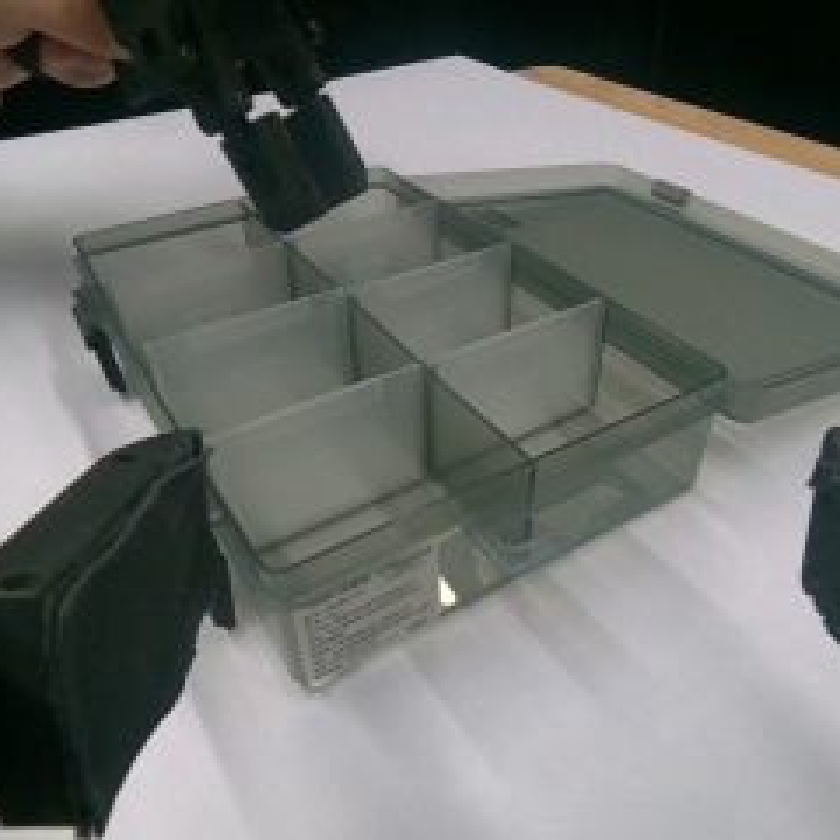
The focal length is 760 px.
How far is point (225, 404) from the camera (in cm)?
23.3
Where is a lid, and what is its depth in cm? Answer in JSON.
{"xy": [813, 323], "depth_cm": 28.7}
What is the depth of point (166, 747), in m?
0.164
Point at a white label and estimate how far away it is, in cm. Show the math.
Position in the image: (383, 607)
Opposite edges: (300, 650), (435, 583)
Apparent size = sqrt((435 - 300)**2 + (650 - 583)**2) = 151 px
Real size ~ 3.3 cm
Depth = focal length * real size / apparent size = 760 * 3.3 / 151 = 16.6 cm
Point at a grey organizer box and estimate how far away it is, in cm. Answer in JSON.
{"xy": [453, 365], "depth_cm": 20.9}
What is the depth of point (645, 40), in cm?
137.6
